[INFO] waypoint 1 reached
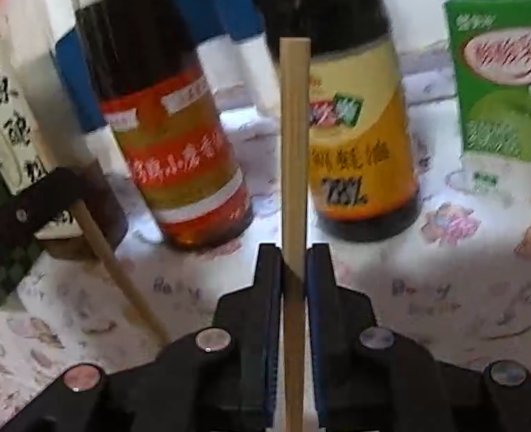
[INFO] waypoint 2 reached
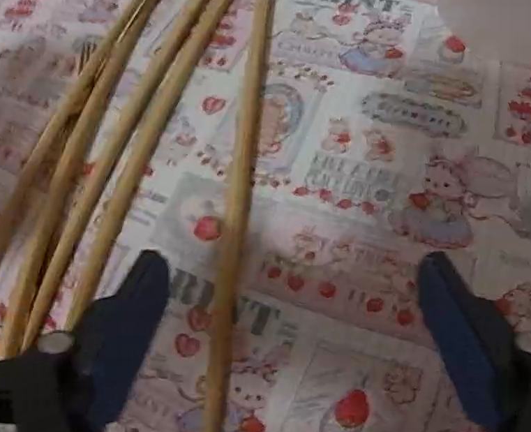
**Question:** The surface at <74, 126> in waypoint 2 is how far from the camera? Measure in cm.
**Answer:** 19.1 cm

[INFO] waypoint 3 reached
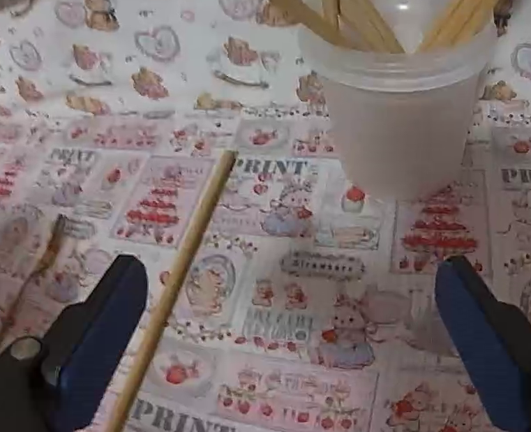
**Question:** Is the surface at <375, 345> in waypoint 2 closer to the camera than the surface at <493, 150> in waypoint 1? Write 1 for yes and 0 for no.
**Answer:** 1

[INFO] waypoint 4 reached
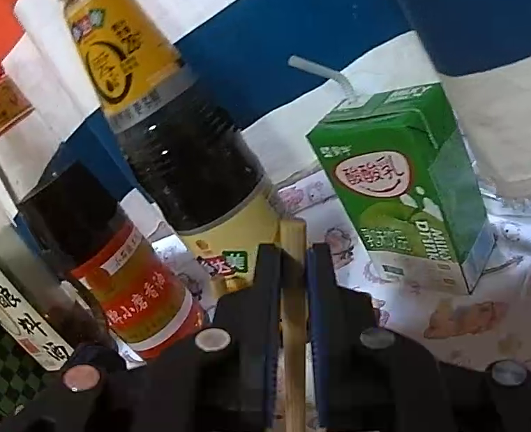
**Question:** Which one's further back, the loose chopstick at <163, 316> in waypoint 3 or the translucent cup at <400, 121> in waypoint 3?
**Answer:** The loose chopstick

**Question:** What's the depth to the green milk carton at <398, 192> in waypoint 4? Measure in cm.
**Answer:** 19.6 cm

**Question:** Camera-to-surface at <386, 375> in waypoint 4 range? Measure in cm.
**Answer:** 7.5 cm

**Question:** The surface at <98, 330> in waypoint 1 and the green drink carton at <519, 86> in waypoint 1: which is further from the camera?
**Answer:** The surface at <98, 330> in waypoint 1

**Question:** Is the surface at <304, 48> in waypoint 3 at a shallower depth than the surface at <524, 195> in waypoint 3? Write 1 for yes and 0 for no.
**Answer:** 1

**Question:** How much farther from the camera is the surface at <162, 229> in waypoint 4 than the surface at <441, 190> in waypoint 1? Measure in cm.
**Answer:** 5.8 cm

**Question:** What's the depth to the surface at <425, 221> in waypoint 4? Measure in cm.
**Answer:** 19.5 cm

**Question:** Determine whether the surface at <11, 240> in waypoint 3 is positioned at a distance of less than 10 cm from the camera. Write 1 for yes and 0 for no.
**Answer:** 0

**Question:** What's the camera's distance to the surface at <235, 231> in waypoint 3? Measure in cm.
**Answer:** 24.8 cm

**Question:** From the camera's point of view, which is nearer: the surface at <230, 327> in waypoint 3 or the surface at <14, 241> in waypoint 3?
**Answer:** The surface at <230, 327> in waypoint 3

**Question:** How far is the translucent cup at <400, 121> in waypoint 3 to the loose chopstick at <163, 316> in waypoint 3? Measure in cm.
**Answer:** 15.7 cm

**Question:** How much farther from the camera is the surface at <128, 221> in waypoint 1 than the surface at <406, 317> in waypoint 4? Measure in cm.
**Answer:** 7.8 cm

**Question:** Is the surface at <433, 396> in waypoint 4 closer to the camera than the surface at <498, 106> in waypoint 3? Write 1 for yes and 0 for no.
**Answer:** 1

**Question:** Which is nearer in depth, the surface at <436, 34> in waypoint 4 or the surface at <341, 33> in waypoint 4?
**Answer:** The surface at <436, 34> in waypoint 4

